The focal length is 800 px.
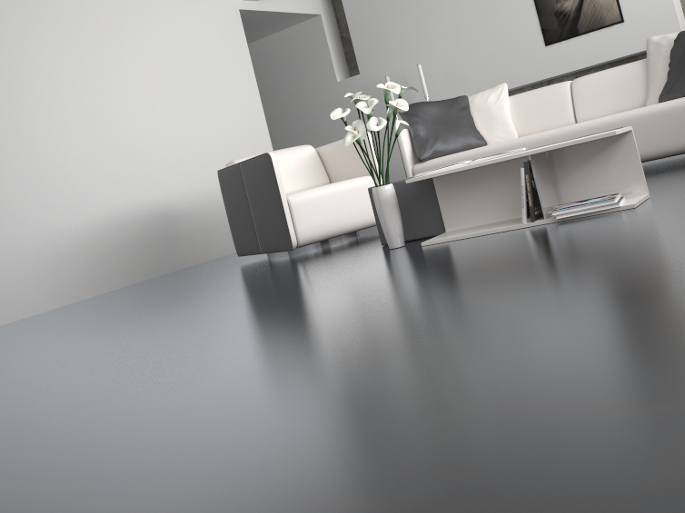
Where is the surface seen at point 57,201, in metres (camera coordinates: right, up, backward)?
(-2.04, 0.40, -5.69)

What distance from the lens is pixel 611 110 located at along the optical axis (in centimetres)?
543

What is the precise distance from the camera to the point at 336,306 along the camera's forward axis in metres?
2.56

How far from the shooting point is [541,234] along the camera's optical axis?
3074mm

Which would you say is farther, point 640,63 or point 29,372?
point 640,63

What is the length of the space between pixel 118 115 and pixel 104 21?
78 cm

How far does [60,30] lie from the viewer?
5875 mm

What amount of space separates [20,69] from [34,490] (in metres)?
4.86

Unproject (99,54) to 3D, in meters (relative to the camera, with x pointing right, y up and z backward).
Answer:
(-1.92, 1.59, -6.15)

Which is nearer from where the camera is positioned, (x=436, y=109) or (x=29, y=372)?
(x=29, y=372)

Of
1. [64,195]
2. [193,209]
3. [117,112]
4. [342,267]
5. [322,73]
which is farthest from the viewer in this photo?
[322,73]

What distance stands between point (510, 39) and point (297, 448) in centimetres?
699

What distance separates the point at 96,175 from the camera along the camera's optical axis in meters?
5.99

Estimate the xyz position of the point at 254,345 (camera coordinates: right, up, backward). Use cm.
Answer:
(-24, -24, -222)

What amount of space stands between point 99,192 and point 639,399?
5416 millimetres

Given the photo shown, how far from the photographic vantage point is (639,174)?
11.2 ft

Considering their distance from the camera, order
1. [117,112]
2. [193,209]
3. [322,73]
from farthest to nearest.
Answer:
[322,73] > [193,209] > [117,112]

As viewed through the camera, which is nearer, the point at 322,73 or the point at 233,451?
the point at 233,451

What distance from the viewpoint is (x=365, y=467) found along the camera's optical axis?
1106mm

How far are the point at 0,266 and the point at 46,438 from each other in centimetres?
392

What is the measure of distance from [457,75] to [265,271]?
431 cm

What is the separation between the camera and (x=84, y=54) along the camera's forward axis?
19.8 ft

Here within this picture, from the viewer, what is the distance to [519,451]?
103cm
